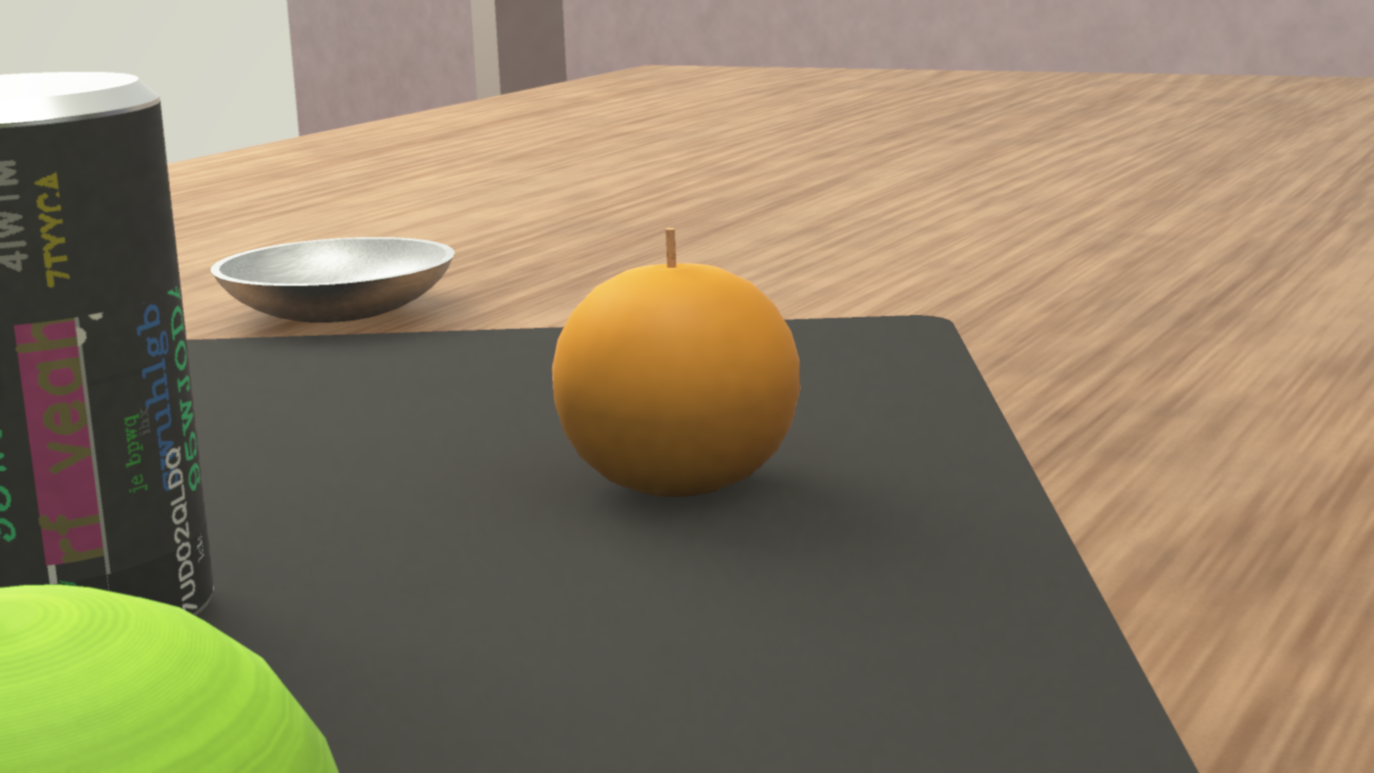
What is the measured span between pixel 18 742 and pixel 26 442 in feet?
0.628

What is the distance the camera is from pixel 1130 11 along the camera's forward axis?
379.6 cm

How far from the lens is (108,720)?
214mm

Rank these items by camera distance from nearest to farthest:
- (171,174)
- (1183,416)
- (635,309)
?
(635,309) → (1183,416) → (171,174)

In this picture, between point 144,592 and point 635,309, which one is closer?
point 144,592

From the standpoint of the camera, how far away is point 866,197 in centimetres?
95.1

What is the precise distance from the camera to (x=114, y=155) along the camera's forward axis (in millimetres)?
388

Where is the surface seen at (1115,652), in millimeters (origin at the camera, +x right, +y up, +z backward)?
(89, -56, -395)

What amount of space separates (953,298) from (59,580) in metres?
0.408

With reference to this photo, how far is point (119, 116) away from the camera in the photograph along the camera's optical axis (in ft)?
1.273

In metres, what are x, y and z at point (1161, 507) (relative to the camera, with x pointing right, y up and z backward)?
(0.121, -0.031, -0.482)

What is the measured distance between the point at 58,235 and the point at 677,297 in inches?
6.25

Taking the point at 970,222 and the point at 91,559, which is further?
the point at 970,222

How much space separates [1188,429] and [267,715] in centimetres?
37.3

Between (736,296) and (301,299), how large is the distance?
0.262 m

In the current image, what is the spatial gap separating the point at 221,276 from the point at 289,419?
142mm

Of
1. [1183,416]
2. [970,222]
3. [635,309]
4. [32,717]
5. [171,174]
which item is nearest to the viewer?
[32,717]

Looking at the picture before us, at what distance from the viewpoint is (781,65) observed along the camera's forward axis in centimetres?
443.3

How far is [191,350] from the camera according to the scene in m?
0.686

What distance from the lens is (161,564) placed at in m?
0.411

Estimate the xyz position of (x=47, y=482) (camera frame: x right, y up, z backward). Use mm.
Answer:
(-132, -20, -391)

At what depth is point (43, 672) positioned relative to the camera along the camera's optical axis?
0.217 metres
